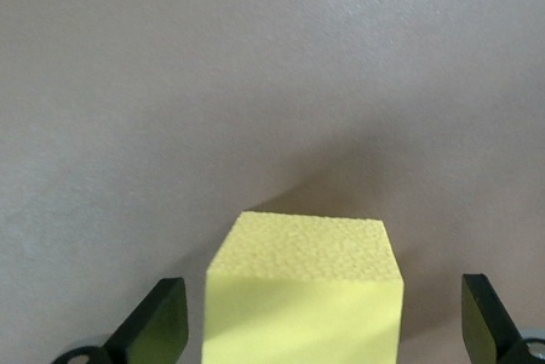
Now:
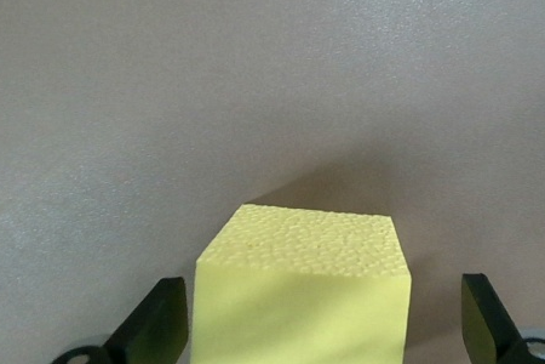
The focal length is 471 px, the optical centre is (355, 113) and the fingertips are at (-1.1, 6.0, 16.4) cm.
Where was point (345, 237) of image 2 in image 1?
[341, 243]
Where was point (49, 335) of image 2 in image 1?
[47, 335]
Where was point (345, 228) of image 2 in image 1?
[341, 234]
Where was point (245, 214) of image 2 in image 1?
[246, 222]
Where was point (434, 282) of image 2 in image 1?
[421, 275]
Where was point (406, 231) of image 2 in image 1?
[394, 226]
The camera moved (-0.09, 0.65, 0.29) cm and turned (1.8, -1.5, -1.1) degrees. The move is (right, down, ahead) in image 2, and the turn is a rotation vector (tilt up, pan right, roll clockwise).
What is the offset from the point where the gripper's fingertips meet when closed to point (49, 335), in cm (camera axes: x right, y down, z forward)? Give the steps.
Match in image 1: (47, 335)
Lens distortion: small
Without the rotation = (47, 335) rotated by (-1.8, 1.5, 1.1) degrees = (56, 344)
Shift in y = 344 - 335 = 9 px, too small to triangulate
Depth by eye ≈ 18.8 cm
Right of the camera ≈ -12.4 cm
Down from the camera ≈ 9.0 cm
Offset = (right, down, depth) - fingertips = (-12.4, 9.0, 18.8) - (-1.1, 6.0, 16.4) = (-11.3, 3.0, 2.4) cm
Between the fingers? no
